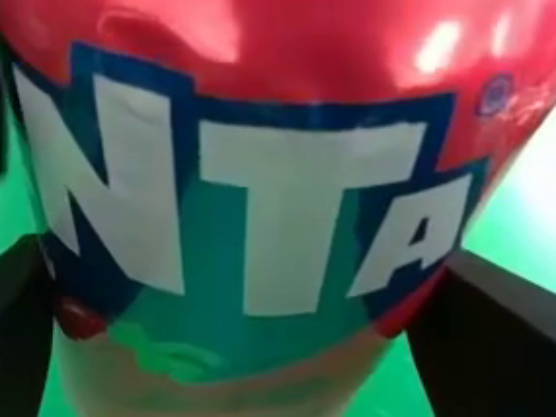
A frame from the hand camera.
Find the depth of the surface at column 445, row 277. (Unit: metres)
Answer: roughly 0.094m
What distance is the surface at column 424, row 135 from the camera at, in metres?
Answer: roughly 0.060m
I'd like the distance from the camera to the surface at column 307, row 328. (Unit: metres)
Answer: roughly 0.079m
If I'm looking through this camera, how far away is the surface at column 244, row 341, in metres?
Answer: roughly 0.079m
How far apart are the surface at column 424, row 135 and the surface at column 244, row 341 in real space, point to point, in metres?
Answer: roughly 0.035m
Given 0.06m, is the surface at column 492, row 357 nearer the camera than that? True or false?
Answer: false
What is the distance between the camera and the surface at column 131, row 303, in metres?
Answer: roughly 0.077m
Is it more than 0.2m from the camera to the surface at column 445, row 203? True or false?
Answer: false
